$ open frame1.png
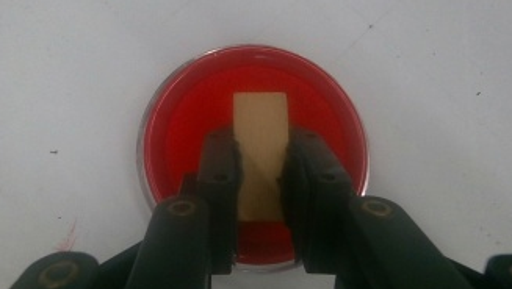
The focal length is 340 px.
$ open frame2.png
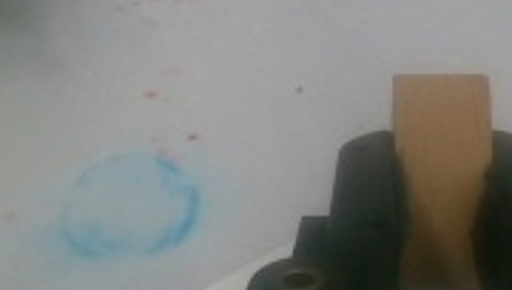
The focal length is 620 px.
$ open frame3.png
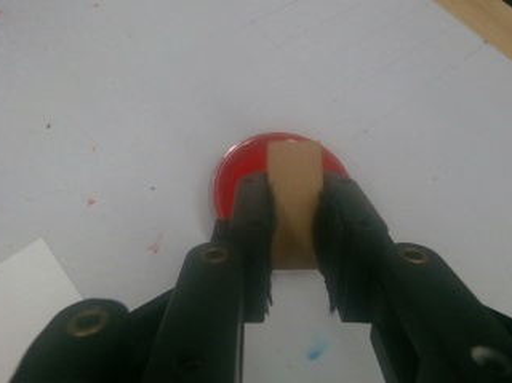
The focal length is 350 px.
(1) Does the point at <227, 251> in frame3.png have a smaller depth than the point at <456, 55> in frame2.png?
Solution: yes
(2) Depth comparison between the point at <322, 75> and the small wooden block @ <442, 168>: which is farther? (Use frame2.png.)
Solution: point at <322, 75>
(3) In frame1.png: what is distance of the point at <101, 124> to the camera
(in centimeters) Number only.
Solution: 12.2
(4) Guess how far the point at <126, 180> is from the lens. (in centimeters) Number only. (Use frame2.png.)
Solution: 24.8
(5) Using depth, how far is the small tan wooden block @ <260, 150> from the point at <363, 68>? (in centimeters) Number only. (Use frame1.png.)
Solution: 7.4
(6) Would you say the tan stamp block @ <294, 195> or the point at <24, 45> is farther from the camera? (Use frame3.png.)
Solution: point at <24, 45>
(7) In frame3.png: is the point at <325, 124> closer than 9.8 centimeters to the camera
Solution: no
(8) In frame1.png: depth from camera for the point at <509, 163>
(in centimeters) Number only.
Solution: 14.4
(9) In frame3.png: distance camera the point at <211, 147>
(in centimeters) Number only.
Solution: 20.9
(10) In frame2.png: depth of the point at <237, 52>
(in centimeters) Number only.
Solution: 28.0
